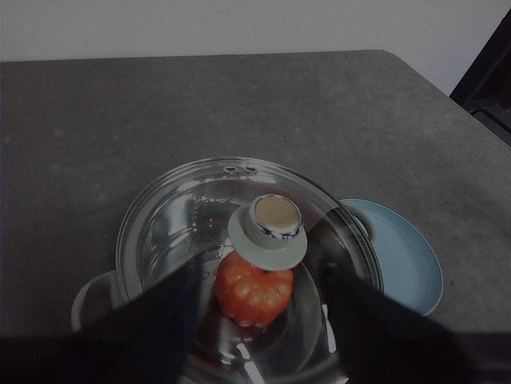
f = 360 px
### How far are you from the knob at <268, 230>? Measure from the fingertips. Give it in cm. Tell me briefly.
The fingertips are 15.0 cm from the knob at <268, 230>.

